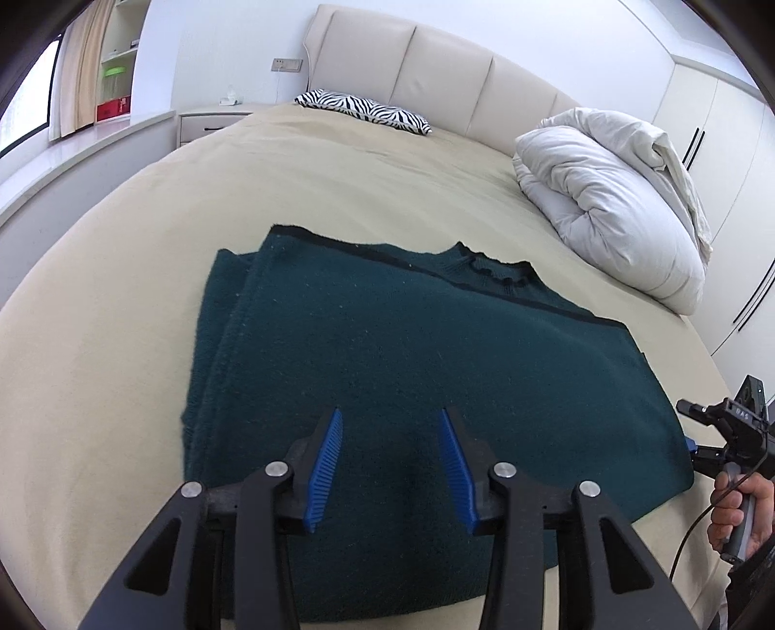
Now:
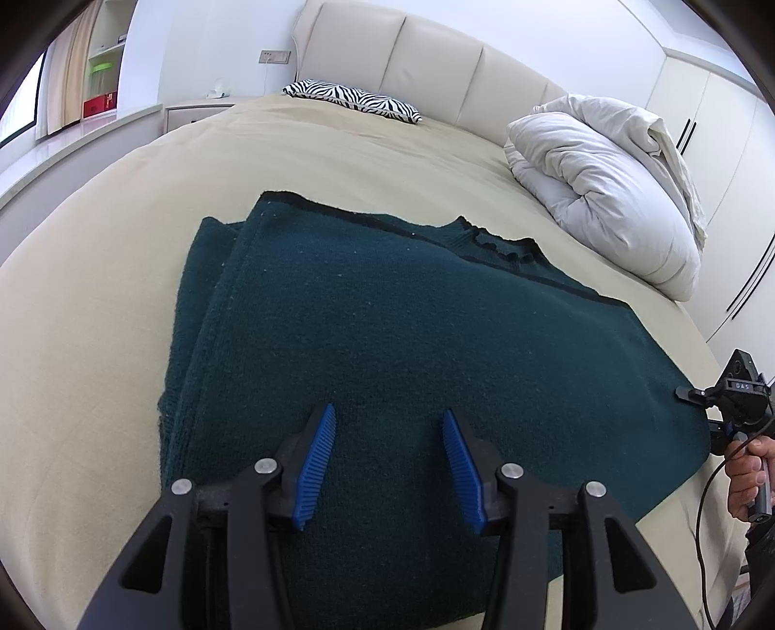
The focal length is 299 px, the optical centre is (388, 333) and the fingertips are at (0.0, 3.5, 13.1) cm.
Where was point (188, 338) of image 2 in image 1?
[205, 362]
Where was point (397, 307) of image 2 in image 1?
[392, 335]
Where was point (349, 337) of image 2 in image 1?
[348, 359]
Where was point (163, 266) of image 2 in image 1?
[182, 294]
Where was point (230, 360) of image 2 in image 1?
[240, 381]
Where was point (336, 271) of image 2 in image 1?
[337, 302]
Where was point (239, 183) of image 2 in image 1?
[250, 211]
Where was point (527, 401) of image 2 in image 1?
[503, 424]
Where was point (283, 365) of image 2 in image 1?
[288, 382]
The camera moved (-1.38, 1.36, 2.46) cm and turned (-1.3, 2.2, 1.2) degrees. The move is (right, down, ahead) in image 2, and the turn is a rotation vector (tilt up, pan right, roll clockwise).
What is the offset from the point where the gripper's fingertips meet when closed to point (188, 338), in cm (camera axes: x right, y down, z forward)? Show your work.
Match in image 1: (205, 362)
Lens distortion: too large to triangulate
Estimated depth ≈ 11.2 cm
Right of the camera ≈ -9.0 cm
Down from the camera ≈ 0.2 cm
From the fingertips = (right, down, depth) − fingertips = (-9.0, 0.2, 11.2) − (0.0, 3.5, 13.1) = (-9.0, -3.3, -1.9) cm
Between the fingers? no
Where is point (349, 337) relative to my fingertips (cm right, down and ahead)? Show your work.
Match in image 1: (348, 359)
Lens distortion: too large to triangulate
Estimated depth ≈ 13.7 cm
Right of the camera = (x − centre x) × depth ÷ focal length = (349 − 388) × 13.7 ÷ 299 = -1.8 cm
Down from the camera = (y − centre y) × depth ÷ focal length = (337 − 333) × 13.7 ÷ 299 = 0.2 cm
From the fingertips = (right, down, depth) − fingertips = (-1.8, 0.2, 13.7) − (0.0, 3.5, 13.1) = (-1.8, -3.3, 0.6) cm
Between the fingers? no
